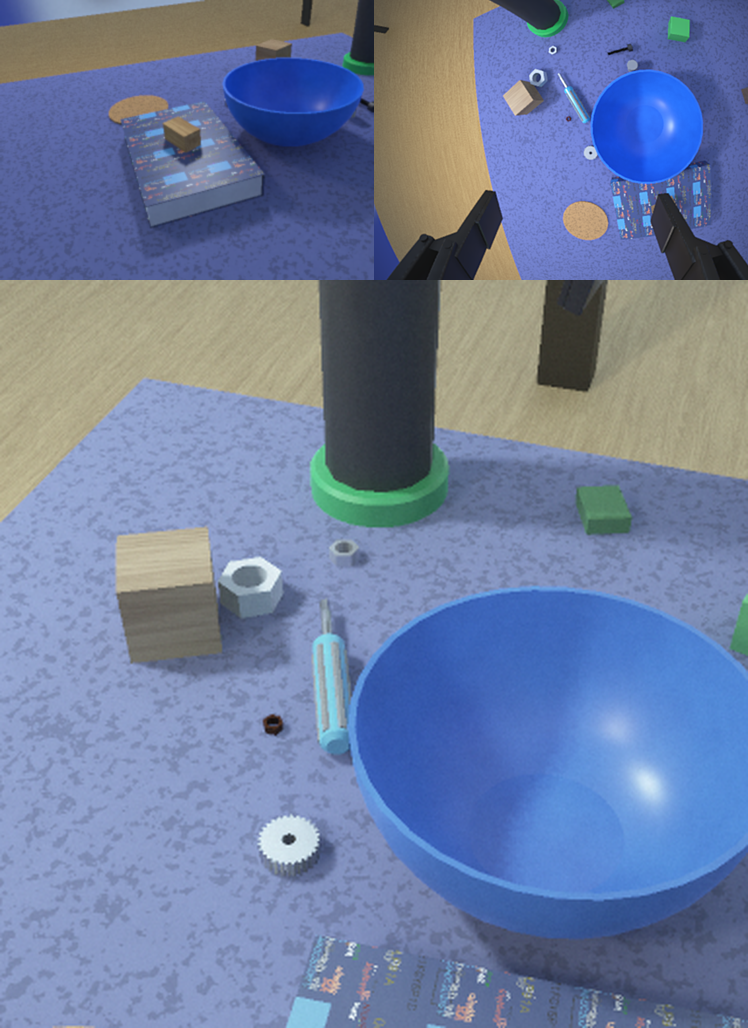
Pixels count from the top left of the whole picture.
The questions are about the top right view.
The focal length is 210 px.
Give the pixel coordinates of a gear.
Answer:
(588,153)

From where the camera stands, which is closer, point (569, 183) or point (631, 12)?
point (631, 12)

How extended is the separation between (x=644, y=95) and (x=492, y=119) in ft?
1.133

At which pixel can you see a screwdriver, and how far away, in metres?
(575, 101), 0.384 metres

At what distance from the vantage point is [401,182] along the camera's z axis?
1.963m

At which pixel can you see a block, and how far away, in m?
[523,98], 0.385 m

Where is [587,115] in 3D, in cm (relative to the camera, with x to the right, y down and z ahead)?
(5.0, -4.7, 38.5)

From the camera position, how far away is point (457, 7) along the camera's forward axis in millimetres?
1292

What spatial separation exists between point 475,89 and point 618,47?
1.210m

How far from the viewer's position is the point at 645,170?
0.336 m

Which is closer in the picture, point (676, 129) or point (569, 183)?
point (676, 129)

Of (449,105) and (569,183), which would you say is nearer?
(569,183)

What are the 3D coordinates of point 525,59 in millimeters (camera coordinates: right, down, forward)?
(-80, -176, 425)

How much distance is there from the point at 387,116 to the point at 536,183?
2.568 metres

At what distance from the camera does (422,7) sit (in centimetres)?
145.5

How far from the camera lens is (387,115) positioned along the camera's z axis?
1891mm

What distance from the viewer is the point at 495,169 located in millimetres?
500

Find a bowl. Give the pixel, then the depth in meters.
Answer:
(646, 126), 0.360 meters

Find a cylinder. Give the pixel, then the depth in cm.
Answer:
(632,66), 32.6 cm

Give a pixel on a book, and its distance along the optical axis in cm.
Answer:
(644, 197), 35.4 cm

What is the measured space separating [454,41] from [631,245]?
1.694m

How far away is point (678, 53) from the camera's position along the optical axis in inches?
12.54

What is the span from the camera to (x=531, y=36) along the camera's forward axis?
41.2 centimetres
